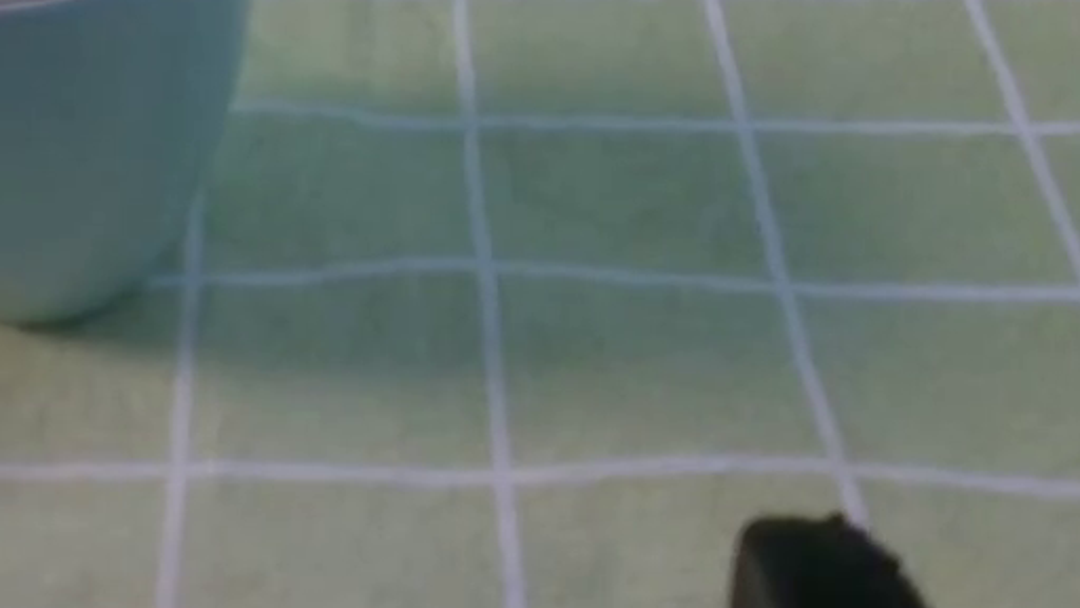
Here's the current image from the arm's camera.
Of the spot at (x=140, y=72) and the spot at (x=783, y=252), the spot at (x=783, y=252) is lower.
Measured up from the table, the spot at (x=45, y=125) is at 54 mm.
